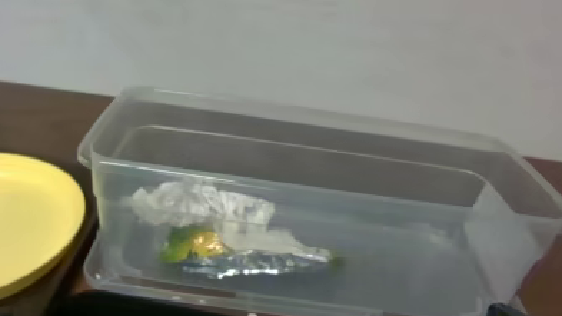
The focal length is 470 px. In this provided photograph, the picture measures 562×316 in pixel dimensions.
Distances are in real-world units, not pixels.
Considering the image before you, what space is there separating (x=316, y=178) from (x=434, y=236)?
107 millimetres

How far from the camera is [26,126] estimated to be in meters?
0.497

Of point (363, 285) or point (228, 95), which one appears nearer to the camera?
point (363, 285)

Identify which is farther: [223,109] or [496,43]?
[496,43]

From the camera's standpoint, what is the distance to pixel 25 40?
568 millimetres

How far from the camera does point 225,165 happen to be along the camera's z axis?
39.9 cm

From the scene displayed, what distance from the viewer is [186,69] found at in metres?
0.587

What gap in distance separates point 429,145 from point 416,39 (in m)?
0.213

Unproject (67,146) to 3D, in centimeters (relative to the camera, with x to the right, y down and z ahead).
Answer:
(-22.6, -1.2, 47.5)

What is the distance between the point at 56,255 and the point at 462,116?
509 millimetres

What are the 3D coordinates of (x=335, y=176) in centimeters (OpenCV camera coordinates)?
(4.7, 1.7, 41.5)

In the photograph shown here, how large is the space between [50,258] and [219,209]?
123mm

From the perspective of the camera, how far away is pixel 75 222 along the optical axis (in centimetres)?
34.7

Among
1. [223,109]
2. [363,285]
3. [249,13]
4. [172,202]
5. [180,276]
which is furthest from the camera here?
[249,13]

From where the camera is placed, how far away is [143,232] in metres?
0.318

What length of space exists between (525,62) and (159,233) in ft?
1.611

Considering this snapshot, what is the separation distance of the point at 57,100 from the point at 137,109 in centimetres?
27.3

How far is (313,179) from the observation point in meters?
0.414

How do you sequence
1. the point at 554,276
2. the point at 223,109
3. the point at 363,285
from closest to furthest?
the point at 363,285
the point at 223,109
the point at 554,276

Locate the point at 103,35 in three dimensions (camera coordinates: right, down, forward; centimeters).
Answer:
(-22.1, -15.3, 56.6)

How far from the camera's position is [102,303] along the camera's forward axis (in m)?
0.256

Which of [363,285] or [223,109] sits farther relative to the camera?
[223,109]

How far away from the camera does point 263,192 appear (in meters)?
0.292
